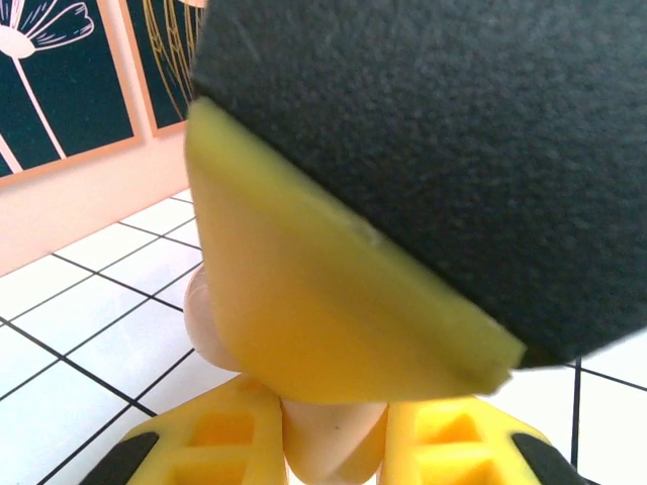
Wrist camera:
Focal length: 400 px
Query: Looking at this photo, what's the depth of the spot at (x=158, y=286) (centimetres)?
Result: About 45.0 centimetres.
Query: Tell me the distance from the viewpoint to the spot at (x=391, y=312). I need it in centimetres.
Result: About 3.2 centimetres.
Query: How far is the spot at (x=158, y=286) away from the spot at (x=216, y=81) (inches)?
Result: About 18.0 inches.
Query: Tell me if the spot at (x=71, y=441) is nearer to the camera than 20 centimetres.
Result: Nope.
